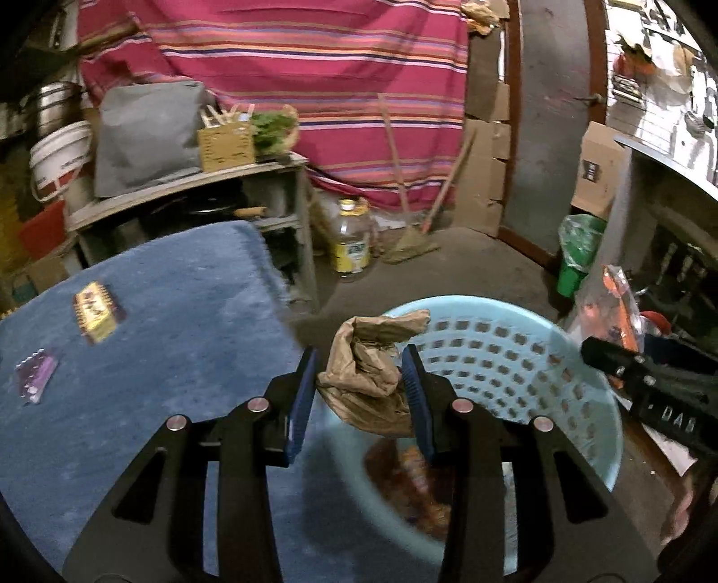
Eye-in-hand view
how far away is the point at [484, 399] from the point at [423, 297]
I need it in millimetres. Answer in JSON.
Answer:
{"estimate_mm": 794}
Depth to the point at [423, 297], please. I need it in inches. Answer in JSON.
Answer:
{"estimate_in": 42.8}
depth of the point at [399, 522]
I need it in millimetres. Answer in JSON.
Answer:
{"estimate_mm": 99}
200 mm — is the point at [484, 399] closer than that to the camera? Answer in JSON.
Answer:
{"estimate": false}
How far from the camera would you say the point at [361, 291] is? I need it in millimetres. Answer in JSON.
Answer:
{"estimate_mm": 1115}
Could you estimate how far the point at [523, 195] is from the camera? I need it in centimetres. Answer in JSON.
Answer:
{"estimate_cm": 126.5}
